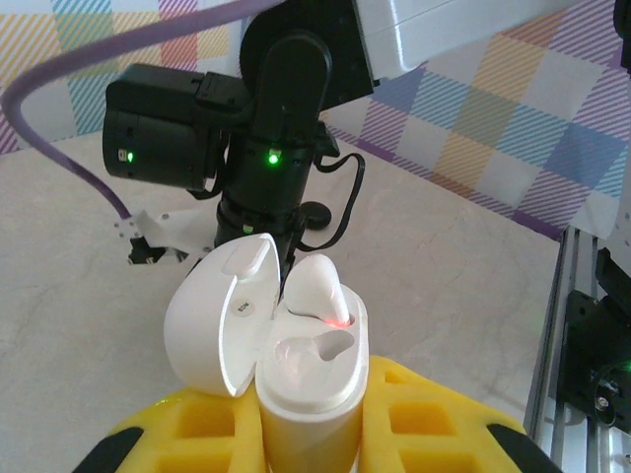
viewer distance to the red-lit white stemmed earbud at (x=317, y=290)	8.6cm
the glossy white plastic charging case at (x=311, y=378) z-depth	6.9cm
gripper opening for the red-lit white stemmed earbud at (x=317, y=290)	1.4cm
